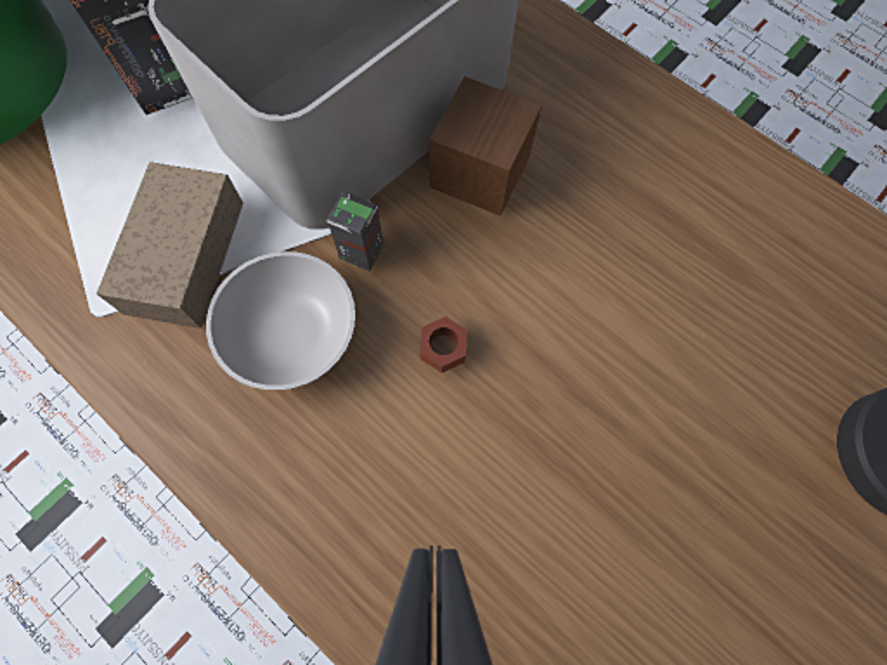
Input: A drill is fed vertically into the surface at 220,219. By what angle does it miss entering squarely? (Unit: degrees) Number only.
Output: 88
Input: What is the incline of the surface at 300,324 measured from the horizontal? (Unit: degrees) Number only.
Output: 0
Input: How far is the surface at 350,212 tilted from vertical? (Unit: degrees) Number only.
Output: 90
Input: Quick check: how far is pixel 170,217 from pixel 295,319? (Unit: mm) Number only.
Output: 110
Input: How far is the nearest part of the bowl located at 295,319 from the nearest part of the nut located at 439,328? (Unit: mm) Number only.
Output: 47
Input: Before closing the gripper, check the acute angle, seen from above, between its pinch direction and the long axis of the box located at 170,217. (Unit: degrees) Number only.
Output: 80
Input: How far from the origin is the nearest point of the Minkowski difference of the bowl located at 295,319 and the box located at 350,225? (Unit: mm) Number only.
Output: 17
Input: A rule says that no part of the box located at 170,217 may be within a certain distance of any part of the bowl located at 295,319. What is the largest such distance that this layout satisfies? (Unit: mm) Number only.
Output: 13
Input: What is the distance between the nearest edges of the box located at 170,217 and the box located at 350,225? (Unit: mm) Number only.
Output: 84
